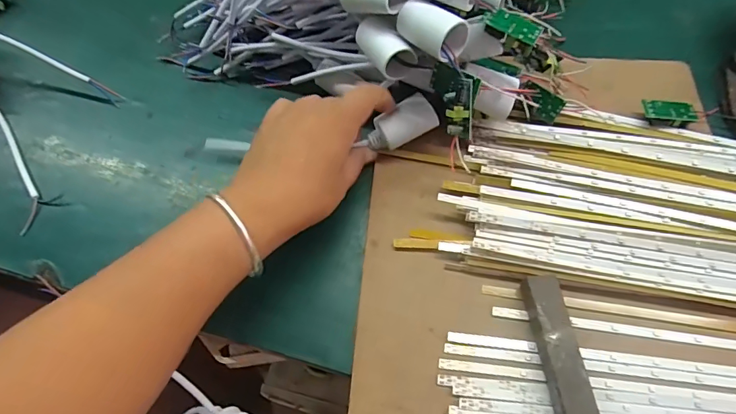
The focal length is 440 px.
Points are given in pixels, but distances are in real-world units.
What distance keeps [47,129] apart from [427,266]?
349 millimetres

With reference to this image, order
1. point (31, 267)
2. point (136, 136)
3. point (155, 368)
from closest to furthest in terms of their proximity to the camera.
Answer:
point (155, 368), point (31, 267), point (136, 136)

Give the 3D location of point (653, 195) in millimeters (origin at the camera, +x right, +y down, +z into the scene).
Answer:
(201, -8, 307)

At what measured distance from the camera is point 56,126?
39.4 cm

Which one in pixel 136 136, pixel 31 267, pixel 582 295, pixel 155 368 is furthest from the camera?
pixel 136 136

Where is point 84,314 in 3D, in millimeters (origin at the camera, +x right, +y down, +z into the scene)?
(-145, 55, 230)

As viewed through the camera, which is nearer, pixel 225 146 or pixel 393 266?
pixel 393 266

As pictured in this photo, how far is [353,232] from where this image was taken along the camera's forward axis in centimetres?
32.4

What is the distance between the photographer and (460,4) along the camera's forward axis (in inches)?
11.04

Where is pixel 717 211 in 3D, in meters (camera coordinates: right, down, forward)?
(0.239, 0.003, 0.297)

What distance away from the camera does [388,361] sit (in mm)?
282

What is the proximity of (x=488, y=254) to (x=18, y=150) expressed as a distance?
0.39 meters

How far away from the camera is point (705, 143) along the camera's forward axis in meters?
0.33

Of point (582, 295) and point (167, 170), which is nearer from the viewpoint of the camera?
point (582, 295)

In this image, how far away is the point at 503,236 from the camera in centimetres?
30.4

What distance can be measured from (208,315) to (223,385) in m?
0.12

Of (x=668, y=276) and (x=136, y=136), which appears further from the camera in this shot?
(x=136, y=136)

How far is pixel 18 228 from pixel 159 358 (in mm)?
197

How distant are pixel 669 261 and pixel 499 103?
156mm

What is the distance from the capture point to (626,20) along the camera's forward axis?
0.41 metres

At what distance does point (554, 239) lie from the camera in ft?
0.98

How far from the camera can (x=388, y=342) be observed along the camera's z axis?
287 mm

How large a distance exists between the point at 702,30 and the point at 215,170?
17.56 inches
